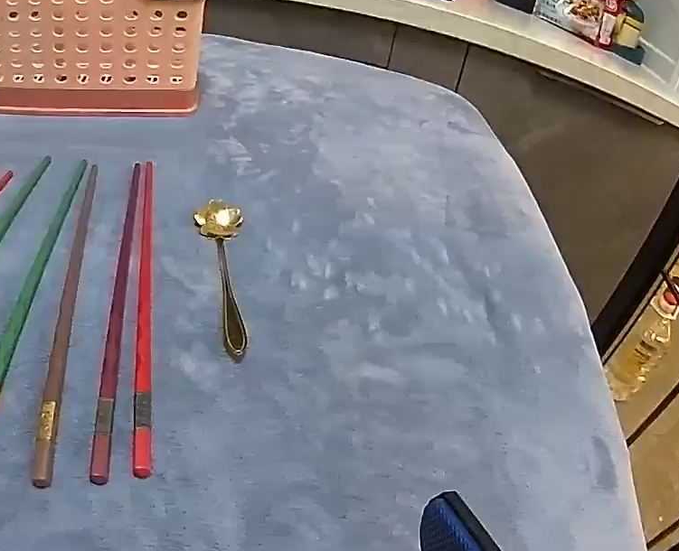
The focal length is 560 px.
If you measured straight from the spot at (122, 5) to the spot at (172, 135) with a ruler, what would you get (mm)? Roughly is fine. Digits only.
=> 112
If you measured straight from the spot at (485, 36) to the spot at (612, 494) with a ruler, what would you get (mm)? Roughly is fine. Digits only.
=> 737
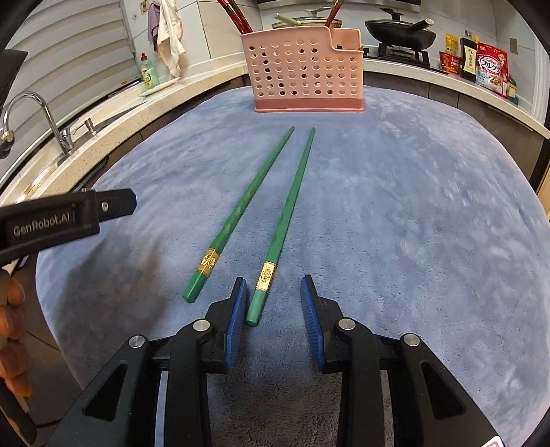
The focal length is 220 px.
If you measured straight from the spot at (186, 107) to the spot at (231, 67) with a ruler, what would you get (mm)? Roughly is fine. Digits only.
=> 308
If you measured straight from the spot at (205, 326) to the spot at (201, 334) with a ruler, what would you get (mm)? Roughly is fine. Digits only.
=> 5
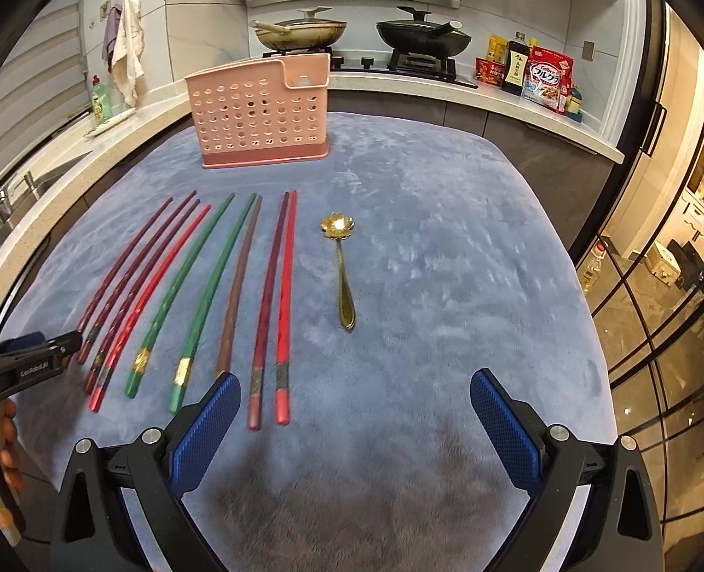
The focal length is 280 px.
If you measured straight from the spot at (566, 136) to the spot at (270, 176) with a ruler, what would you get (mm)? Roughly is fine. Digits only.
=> 824
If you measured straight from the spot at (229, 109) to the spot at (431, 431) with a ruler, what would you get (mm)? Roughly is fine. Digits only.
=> 394
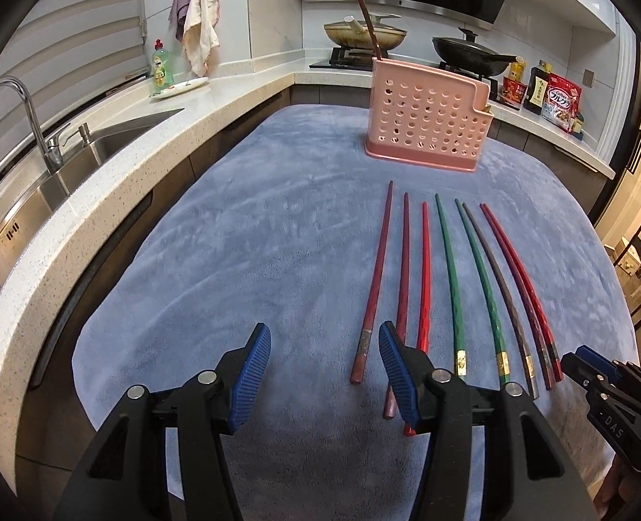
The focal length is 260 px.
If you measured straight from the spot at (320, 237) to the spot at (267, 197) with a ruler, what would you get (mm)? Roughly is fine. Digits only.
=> 87
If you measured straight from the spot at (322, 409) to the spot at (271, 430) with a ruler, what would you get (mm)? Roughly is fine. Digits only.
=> 36
